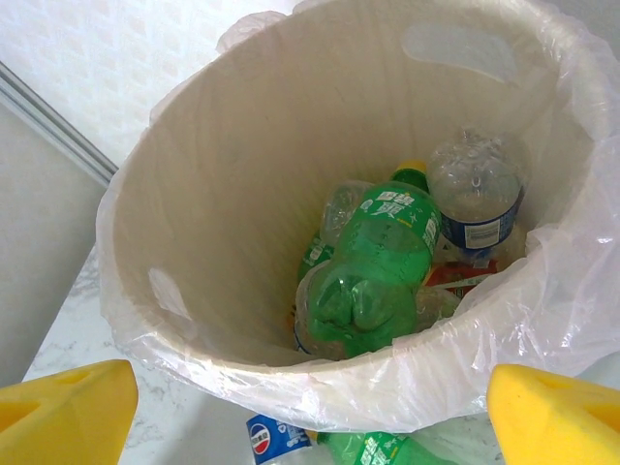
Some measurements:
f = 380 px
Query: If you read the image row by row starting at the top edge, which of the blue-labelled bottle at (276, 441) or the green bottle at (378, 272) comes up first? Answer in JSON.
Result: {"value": "the green bottle"}
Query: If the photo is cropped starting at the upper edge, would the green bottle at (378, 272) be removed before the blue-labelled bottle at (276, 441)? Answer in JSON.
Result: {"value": "yes"}
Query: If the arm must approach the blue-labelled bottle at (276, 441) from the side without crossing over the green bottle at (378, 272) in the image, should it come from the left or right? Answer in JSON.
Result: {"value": "left"}
